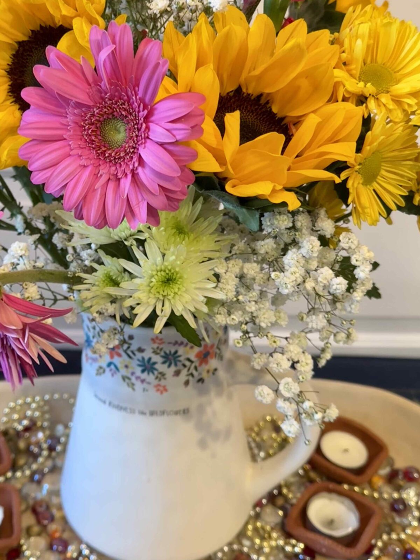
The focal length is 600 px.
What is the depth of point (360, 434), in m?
0.687
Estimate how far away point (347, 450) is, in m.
0.703
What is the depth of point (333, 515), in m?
0.632
